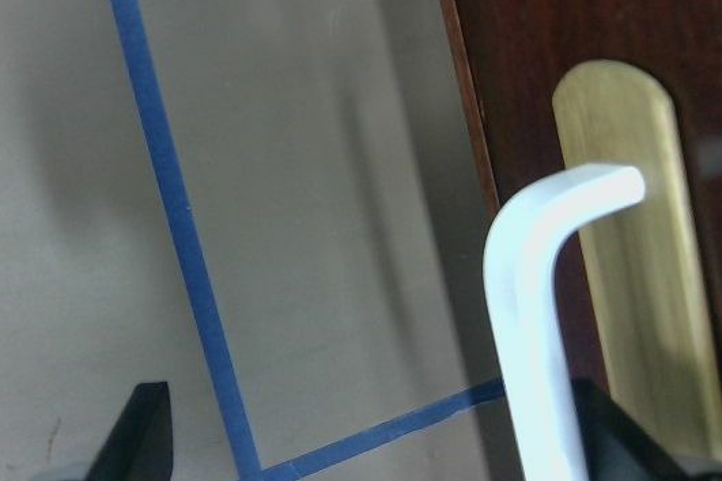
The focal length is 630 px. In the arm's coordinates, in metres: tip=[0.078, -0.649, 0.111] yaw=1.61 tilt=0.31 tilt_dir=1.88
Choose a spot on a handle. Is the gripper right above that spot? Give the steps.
Handle: pixel (537, 302)
Spot straight below the gripper: (261, 295)
Offset right in the image ≈ 0.028 m
Offset up in the image ≈ 0.029 m
Image right, in the arm's axes = (cos(yaw), sin(yaw)) = (cos(1.61), sin(1.61)) = (-0.039, 0.999)
Image up, in the arm's axes = (-sin(yaw), cos(yaw)) = (-0.999, -0.039)
Move = offset right × image right + offset up × image up = 0.028 × (-0.039, 0.999) + 0.029 × (-0.999, -0.039) = (-0.030, 0.027) m
Goal = tip + move = (0.078, -0.649) + (-0.030, 0.027) = (0.048, -0.622) m
Distance to move = √((-0.030)² + 0.027²) = 0.040 m
Lined up (within 0.02 m)? 0.040 ≥ 0.02, so no
